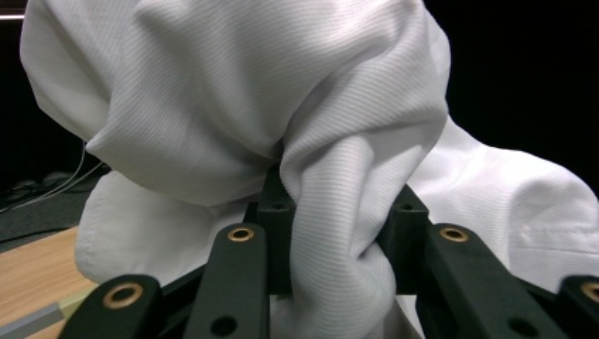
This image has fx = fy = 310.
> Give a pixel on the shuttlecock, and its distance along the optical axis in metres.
Not in frame.
> Roughly how far is the point at column 14, row 188 from the white shirt near column 283, row 127 in the actual scene? Give it in metres.
2.172
